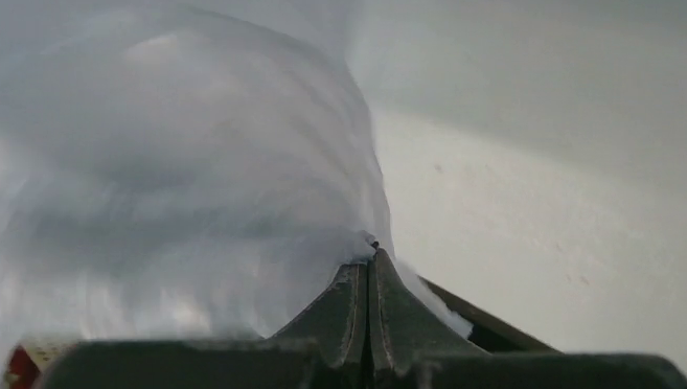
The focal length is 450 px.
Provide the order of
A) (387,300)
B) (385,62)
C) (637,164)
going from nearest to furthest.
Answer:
1. (387,300)
2. (637,164)
3. (385,62)

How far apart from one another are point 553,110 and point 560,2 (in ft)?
0.194

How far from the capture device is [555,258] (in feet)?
0.915

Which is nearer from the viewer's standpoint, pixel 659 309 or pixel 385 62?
pixel 659 309

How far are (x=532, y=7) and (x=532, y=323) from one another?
202 millimetres

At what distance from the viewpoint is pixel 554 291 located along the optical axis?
284 millimetres

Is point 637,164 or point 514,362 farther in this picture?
point 637,164

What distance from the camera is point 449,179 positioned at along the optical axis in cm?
31.2

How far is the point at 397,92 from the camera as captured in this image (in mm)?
321

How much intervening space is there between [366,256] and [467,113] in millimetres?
192

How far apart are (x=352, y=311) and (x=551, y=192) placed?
22.2cm

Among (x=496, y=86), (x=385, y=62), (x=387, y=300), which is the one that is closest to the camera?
(x=387, y=300)

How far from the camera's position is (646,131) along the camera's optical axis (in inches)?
9.16

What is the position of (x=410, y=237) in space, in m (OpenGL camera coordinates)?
(0.052, -0.033, -0.344)

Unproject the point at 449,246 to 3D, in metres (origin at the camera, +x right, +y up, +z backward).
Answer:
(0.077, -0.038, -0.324)

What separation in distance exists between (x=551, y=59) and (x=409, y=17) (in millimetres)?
99

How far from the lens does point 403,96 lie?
0.319 m

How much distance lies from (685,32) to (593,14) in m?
0.045

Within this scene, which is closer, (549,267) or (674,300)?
(674,300)

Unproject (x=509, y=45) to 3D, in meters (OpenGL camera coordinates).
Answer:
(0.100, 0.090, -0.266)

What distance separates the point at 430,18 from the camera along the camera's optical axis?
0.961ft

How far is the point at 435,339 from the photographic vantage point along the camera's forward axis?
7.5 cm

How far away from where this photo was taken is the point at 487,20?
10.66 inches
